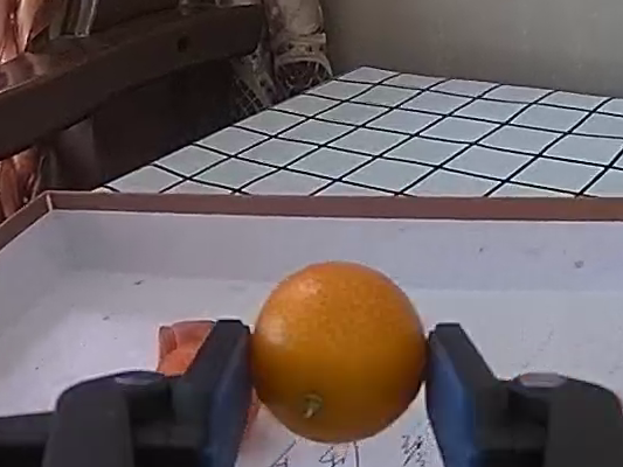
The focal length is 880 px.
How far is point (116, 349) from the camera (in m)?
0.369
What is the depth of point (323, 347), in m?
0.135
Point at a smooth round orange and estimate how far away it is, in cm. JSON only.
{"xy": [338, 342], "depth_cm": 13.5}
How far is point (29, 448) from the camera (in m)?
0.087
